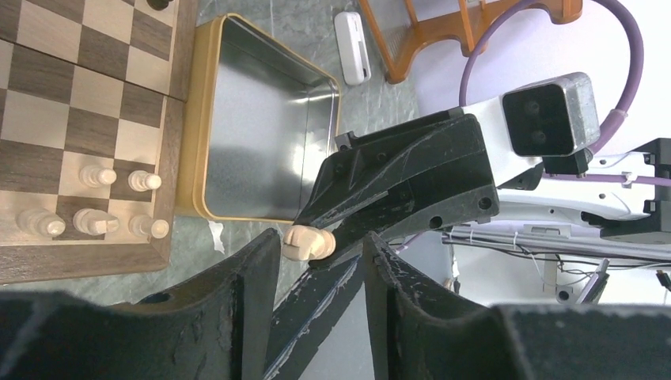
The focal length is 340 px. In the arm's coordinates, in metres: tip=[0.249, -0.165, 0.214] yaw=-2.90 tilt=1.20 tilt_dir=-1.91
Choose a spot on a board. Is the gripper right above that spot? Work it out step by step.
Board: pixel (85, 116)
Where the gripper would land: (306, 231)
Error right in the image ~ -0.029 m
Error up in the image ~ 0.068 m
Image right, in the arm's axes = (cos(yaw), sin(yaw)) = (cos(-2.90), sin(-2.90)) = (-0.971, -0.239)
Image up, in the arm's axes = (-sin(yaw), cos(yaw)) = (0.239, -0.971)
Move = error right * image right + error up * image up = -0.029 * (-0.971, -0.239) + 0.068 * (0.239, -0.971) = (0.044, -0.059) m
New position = tip + move = (0.249, -0.165) + (0.044, -0.059) = (0.293, -0.224) m
Distance to move = sqrt(0.044**2 + (-0.059)**2) = 0.074 m
Lined up (within 0.02 m)? 0.074 >= 0.02, so no
